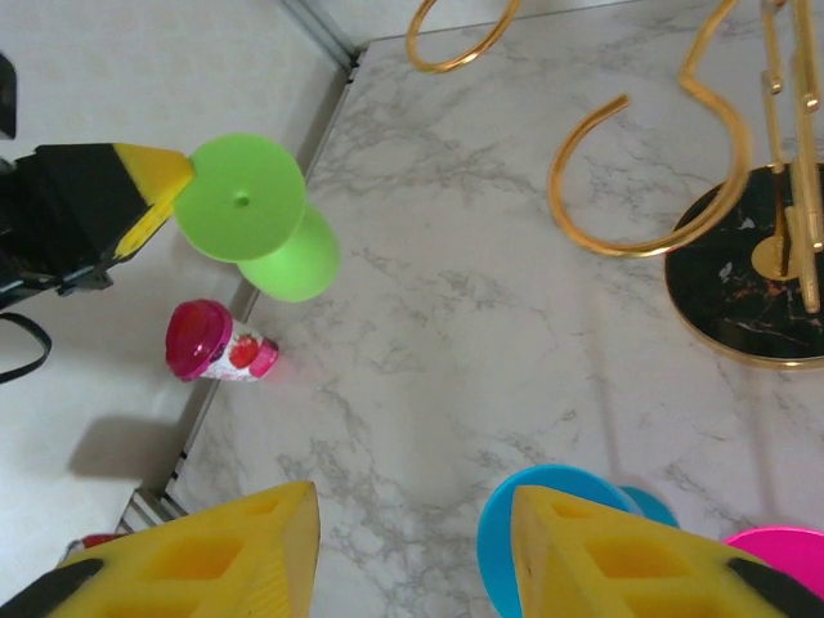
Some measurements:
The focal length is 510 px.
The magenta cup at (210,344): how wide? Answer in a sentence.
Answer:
I'd say 116 millimetres.
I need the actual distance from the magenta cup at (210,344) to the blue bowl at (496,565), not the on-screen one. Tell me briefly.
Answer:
About 412 millimetres apart.
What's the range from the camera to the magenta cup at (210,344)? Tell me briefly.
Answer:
558 millimetres from the camera.
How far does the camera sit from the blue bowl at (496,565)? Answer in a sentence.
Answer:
The depth is 257 millimetres.
